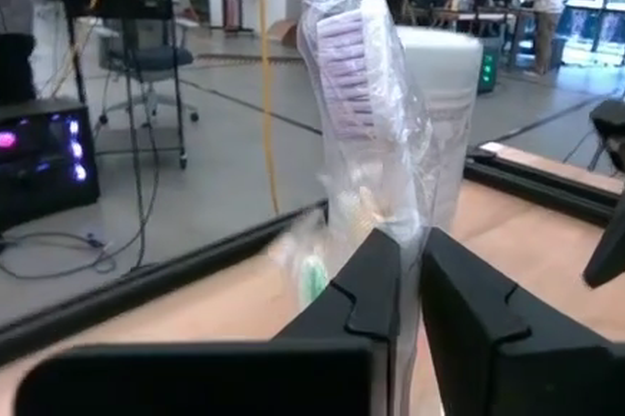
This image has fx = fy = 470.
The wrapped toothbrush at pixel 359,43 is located 49 millimeters from the end effector's fingertips.
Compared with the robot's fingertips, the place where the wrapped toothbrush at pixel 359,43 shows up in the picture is higher.
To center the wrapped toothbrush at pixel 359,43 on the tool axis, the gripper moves 11 millimeters to the left and 44 millimeters up.
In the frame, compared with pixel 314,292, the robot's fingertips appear higher.
